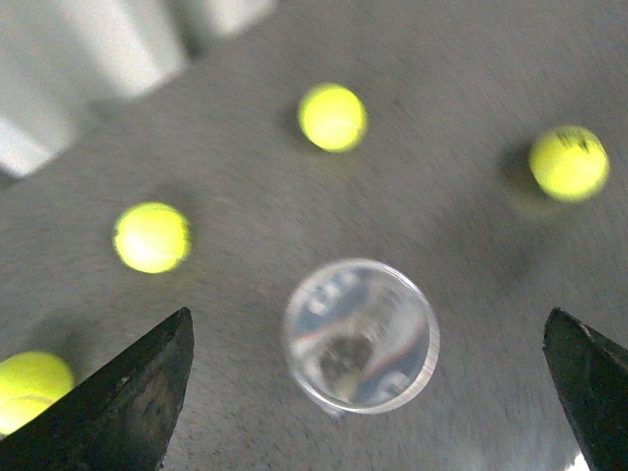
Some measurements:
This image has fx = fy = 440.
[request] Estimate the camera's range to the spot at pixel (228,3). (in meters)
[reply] 0.527 m
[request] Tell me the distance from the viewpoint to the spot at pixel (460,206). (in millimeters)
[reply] 456 mm
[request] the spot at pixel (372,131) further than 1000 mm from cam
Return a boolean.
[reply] false
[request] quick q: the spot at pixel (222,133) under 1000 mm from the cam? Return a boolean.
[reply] true
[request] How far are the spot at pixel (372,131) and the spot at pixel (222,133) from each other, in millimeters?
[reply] 174 mm
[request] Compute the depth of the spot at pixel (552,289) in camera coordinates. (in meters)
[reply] 0.420 m
